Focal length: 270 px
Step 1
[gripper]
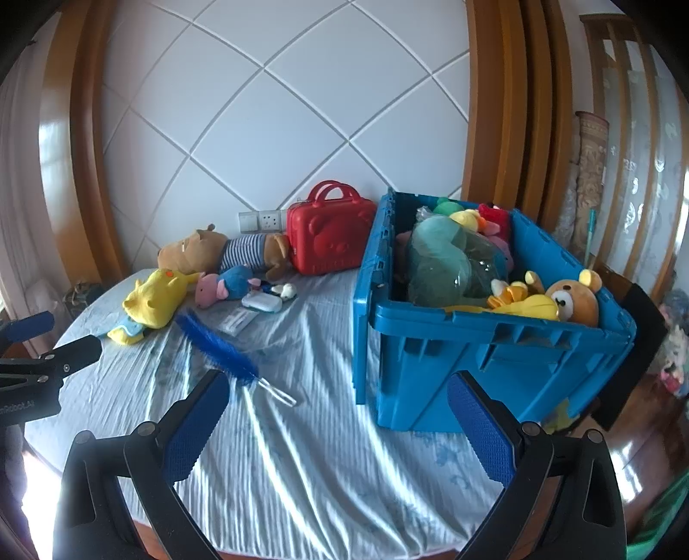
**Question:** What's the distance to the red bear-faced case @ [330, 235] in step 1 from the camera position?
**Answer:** Roughly 78.8 cm

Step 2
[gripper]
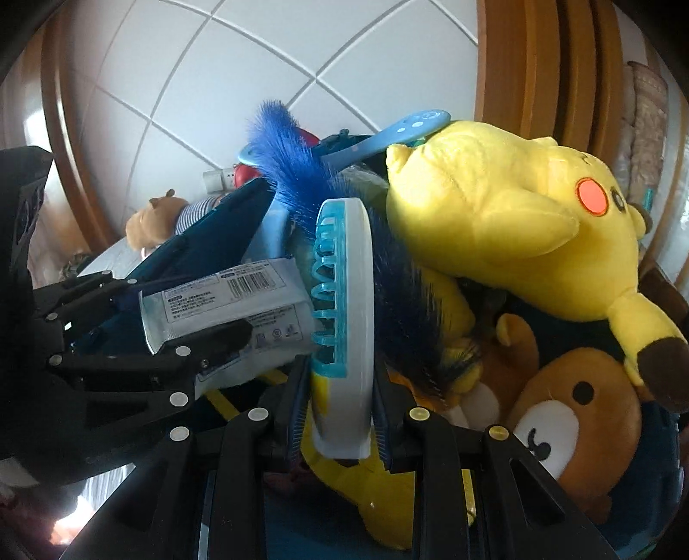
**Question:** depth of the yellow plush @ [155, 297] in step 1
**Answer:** Roughly 58.8 cm

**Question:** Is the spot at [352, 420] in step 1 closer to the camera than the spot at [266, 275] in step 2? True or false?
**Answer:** False

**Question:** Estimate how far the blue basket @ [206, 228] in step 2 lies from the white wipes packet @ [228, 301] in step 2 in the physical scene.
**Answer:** Roughly 10.2 cm

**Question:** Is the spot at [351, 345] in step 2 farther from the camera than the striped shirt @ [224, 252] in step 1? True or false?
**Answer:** False

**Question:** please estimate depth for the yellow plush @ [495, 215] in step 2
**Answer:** Roughly 12.9 cm

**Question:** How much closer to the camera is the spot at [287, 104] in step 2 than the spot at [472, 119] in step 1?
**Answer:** 9.2 cm

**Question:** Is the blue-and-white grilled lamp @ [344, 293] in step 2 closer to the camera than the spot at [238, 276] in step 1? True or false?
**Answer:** True

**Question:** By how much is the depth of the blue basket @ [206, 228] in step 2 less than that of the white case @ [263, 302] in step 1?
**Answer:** 51.4 cm

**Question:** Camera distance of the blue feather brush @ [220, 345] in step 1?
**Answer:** Roughly 56.4 cm

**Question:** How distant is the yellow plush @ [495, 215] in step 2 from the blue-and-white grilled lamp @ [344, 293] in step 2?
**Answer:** Roughly 10.4 cm

